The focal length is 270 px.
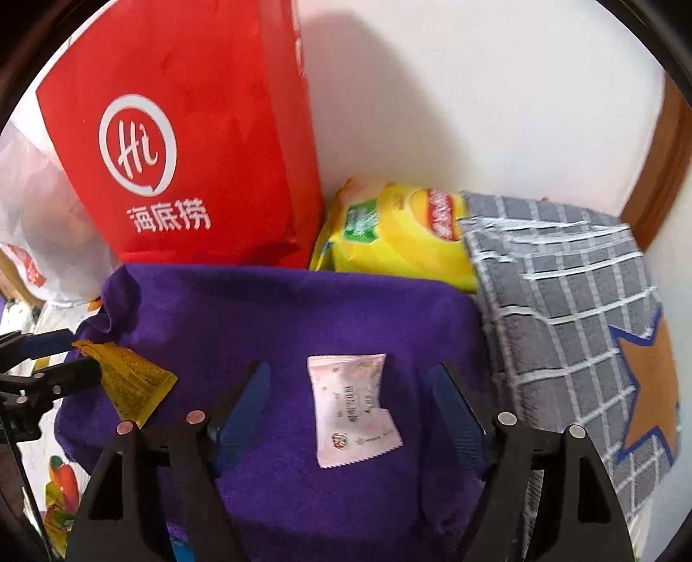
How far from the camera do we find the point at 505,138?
0.211 meters

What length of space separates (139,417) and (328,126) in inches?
12.10

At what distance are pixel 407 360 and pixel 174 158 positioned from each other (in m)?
0.209

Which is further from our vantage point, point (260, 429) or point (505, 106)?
point (505, 106)

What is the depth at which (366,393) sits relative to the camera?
0.155m

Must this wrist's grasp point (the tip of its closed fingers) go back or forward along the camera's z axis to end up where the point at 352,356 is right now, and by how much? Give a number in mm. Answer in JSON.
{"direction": "forward", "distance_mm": 56}

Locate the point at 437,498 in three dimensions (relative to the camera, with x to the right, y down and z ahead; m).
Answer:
(0.048, 0.114, 0.111)

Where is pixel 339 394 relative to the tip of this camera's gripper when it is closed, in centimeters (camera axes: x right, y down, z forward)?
(-0.8, 2.6, 2.9)

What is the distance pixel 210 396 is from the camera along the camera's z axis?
0.554ft

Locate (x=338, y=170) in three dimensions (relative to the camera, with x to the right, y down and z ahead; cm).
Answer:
(-1.3, -12.8, 25.7)

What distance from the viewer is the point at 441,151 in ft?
0.770

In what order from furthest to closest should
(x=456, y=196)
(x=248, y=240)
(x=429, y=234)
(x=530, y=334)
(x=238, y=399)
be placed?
(x=456, y=196) > (x=429, y=234) > (x=248, y=240) > (x=530, y=334) > (x=238, y=399)

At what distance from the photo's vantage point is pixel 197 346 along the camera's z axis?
0.192 metres

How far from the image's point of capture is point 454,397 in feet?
0.274

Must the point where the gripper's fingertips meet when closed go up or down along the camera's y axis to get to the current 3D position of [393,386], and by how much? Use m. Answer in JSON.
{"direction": "down", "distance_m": 0.026}

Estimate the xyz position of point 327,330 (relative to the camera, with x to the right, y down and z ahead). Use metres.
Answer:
(-0.017, 0.027, 0.199)

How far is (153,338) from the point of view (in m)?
0.196

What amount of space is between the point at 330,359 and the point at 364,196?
0.465 ft

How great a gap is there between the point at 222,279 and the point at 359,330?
12.0 centimetres

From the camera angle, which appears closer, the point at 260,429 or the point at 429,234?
the point at 260,429

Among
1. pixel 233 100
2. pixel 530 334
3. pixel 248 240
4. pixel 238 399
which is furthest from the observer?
pixel 248 240

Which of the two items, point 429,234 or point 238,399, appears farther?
point 429,234

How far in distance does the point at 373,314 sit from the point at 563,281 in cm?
17.6

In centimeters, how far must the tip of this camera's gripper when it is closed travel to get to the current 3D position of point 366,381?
3.7

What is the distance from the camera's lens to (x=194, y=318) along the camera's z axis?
0.207 m

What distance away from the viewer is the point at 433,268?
0.202 meters

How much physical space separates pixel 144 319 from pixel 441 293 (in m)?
0.274
